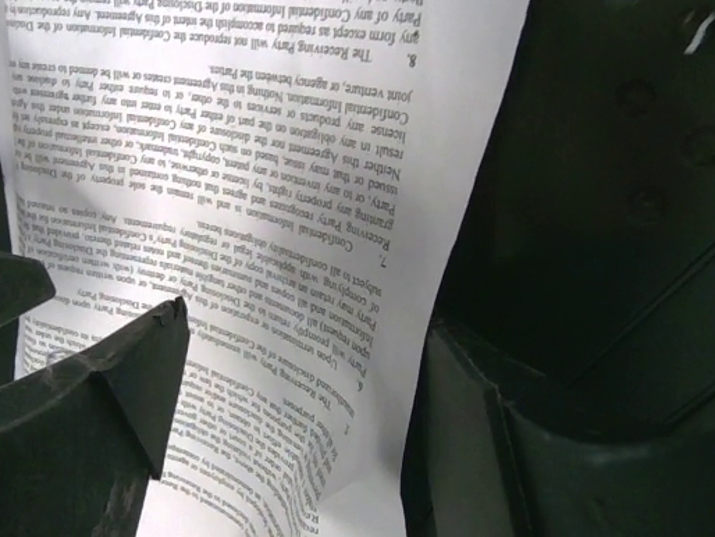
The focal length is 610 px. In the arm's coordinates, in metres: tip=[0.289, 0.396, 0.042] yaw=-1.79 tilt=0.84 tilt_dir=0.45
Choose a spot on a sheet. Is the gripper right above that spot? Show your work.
Sheet: pixel (266, 141)
Spot straight below the gripper: (340, 291)
Gap right in the picture ~ -0.023 m
Gap up in the picture ~ 0.040 m
Picture right, in the arm's axes = (cos(yaw), sin(yaw)) = (cos(-1.79), sin(-1.79)) = (-0.217, -0.976)
Picture up, in the arm's axes = (-sin(yaw), cos(yaw)) = (0.976, -0.217)
Move = gap right * picture right + gap up * picture up = -0.023 * (-0.217, -0.976) + 0.040 * (0.976, -0.217) = (0.044, 0.014) m
New position = tip + move = (0.289, 0.396) + (0.044, 0.014) = (0.333, 0.410) m
Length of the move = sqrt(0.044**2 + 0.014**2) = 0.046 m
Lined up (within 0.02 m)? 0.046 >= 0.02, so no
